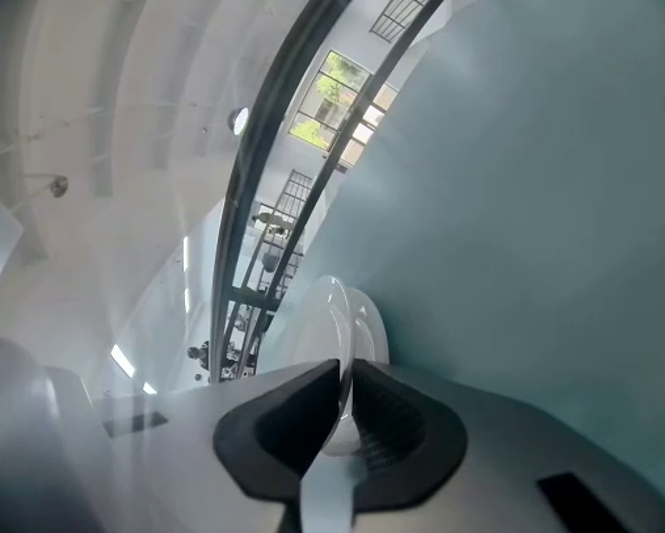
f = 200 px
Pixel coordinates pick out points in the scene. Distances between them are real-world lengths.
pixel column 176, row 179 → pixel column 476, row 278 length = 196.3 inches
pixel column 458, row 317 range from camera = 4.3 inches
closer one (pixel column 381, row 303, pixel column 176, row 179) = Pixel column 381, row 303
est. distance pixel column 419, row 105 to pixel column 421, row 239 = 9.0 inches
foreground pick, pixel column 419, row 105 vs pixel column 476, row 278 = Pixel column 476, row 278
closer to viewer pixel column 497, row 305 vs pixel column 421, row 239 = Pixel column 497, row 305
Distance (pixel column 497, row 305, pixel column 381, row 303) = 4.3 inches
